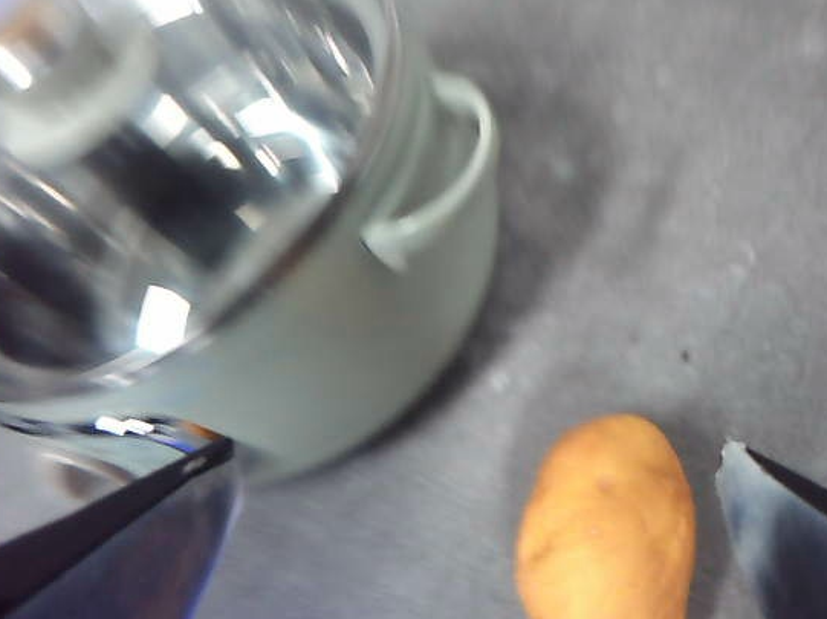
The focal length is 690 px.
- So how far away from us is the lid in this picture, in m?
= 0.247
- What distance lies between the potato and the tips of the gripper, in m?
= 0.122
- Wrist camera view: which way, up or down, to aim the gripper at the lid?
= up
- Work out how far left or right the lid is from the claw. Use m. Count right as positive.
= -0.121
